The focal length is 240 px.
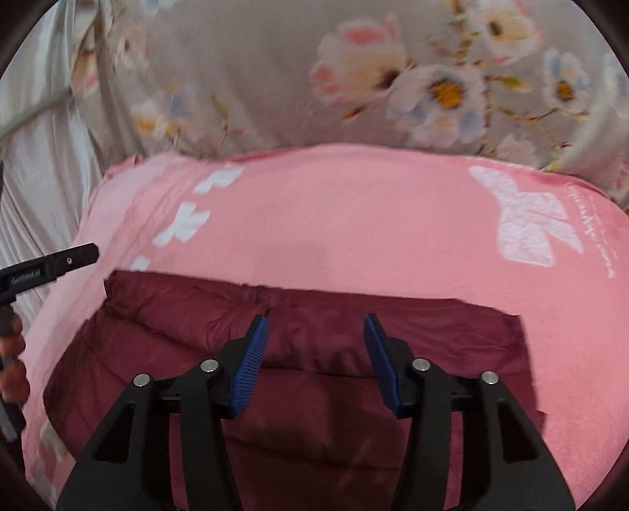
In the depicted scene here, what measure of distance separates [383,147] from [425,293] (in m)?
0.36

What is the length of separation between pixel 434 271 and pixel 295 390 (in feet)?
0.65

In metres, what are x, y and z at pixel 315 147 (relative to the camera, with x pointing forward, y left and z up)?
(0.488, -0.003, 0.235)

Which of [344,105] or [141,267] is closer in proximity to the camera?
[141,267]

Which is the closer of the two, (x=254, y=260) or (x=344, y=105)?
(x=254, y=260)

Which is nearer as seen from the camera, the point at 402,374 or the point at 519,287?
the point at 402,374

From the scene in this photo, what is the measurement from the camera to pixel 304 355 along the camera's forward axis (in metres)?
0.16

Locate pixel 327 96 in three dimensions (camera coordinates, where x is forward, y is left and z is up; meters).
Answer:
(0.383, -0.024, 0.299)

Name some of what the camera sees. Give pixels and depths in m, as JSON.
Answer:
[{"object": "dark maroon padded garment", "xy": [315, 338], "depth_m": 0.170}]

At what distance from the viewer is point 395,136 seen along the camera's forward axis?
443 mm

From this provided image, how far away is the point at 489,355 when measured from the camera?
15.7 centimetres

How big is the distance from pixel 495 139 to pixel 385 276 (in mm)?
422

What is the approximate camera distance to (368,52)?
0.961 feet

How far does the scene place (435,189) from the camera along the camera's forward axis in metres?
0.35

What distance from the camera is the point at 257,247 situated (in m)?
0.33

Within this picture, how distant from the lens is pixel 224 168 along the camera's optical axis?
1.717 ft

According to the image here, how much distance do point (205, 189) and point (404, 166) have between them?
397 mm

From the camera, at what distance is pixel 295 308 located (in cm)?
19.4
